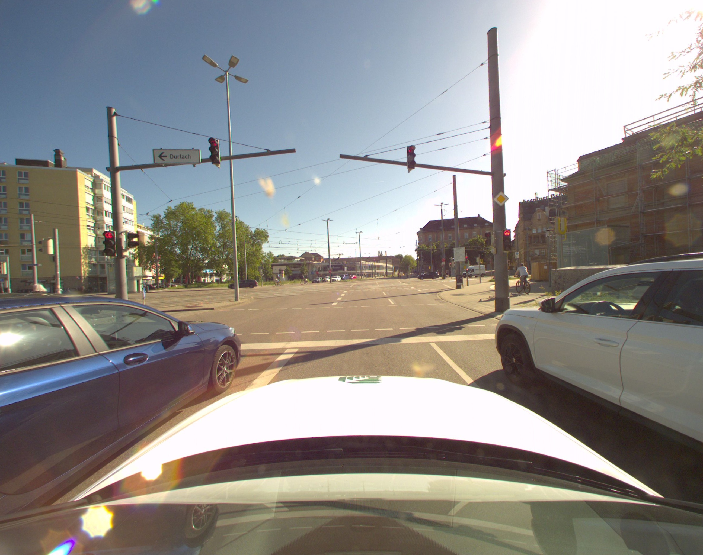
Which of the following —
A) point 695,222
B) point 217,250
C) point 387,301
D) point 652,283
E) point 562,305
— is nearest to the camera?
point 652,283

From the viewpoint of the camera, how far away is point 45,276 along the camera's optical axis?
155ft

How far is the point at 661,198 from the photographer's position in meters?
22.7

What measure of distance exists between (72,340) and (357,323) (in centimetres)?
692

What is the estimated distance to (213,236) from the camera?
61984mm

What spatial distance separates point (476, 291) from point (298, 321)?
48.5 feet

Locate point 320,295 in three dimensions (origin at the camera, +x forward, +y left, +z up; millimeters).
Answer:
(20722, 2834, -1534)

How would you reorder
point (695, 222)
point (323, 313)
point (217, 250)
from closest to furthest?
point (323, 313) → point (695, 222) → point (217, 250)

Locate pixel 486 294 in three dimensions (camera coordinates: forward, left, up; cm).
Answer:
(1694, -838, -117)

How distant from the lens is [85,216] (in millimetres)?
50419

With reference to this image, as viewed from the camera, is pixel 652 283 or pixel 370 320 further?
pixel 370 320

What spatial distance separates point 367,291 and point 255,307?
11.6 meters

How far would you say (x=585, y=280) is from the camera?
8.90 ft

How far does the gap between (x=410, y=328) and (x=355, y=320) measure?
208 cm

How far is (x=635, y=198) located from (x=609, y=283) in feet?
106

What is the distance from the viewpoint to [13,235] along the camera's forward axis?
45.9 metres

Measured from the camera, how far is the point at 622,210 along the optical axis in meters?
24.9

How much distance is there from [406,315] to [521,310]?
21.7 ft

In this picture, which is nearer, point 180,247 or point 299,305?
point 299,305

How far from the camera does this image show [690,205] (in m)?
20.7

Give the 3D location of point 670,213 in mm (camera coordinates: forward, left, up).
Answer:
(21855, -26069, 5112)

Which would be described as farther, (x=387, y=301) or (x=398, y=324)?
(x=387, y=301)

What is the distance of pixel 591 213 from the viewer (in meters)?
27.0
